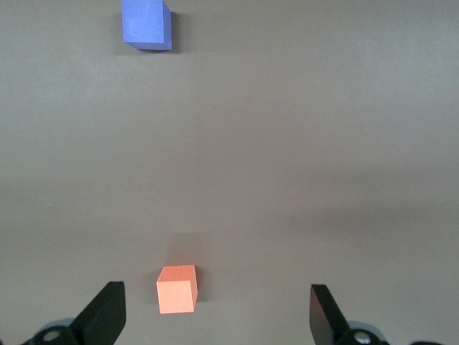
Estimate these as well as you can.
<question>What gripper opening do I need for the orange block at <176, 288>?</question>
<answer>7.1 cm.</answer>
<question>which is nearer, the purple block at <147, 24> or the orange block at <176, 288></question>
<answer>The purple block.</answer>
